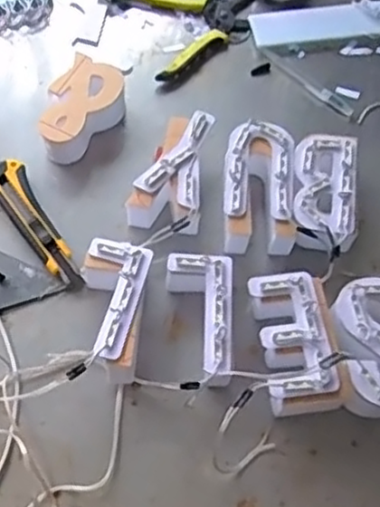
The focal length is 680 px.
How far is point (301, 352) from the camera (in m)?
0.573
